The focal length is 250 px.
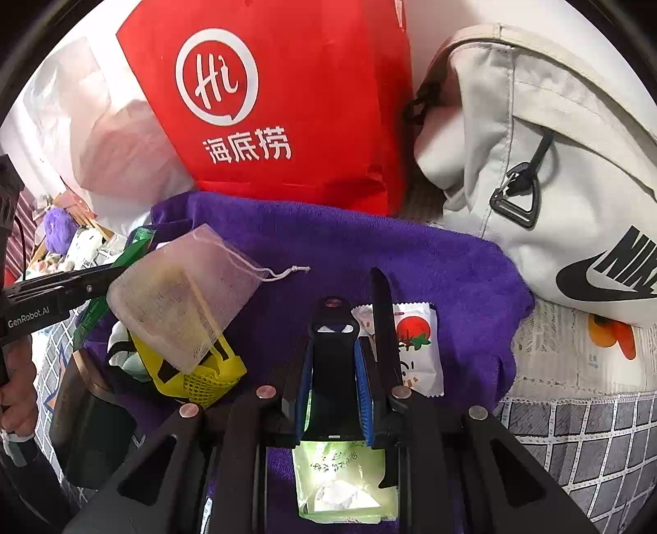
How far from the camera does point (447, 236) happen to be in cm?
15.6

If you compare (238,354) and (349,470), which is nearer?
(349,470)

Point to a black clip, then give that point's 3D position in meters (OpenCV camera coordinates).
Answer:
[333,362], at (0.000, 0.037, 0.109)

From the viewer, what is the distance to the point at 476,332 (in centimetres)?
12.7

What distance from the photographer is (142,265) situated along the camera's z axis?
5.71 inches

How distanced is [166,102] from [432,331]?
29.2 centimetres

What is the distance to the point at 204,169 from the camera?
220 mm

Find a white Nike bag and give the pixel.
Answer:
[554,206]

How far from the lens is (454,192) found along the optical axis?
0.546 ft

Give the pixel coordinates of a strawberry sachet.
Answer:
[415, 349]

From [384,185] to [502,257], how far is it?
96 millimetres

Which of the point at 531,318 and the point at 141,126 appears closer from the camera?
the point at 531,318

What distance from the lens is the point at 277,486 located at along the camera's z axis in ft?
0.36

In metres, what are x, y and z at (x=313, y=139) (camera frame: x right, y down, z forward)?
(-0.014, -0.094, 0.151)

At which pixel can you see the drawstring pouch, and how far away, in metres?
(181,304), 0.146 metres

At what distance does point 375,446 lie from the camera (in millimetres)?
64

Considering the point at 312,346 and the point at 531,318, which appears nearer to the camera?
the point at 312,346

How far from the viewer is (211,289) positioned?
16.2 centimetres

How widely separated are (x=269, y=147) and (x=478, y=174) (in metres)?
0.15

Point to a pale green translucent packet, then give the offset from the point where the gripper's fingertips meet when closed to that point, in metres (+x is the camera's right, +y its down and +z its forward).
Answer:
(345, 481), offset (0.004, 0.057, -0.040)

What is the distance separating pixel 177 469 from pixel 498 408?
166 millimetres

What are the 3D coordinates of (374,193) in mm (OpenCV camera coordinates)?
(30, -63, 177)
